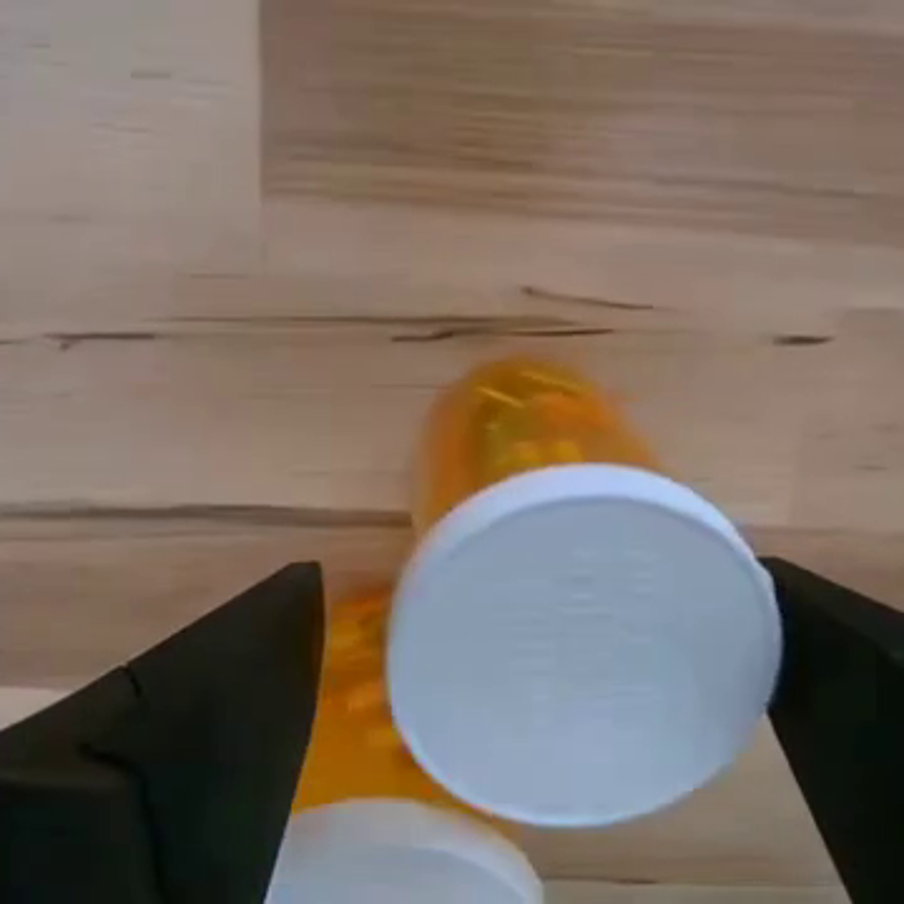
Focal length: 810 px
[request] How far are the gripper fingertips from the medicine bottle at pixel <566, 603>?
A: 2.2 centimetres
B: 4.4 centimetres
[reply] A
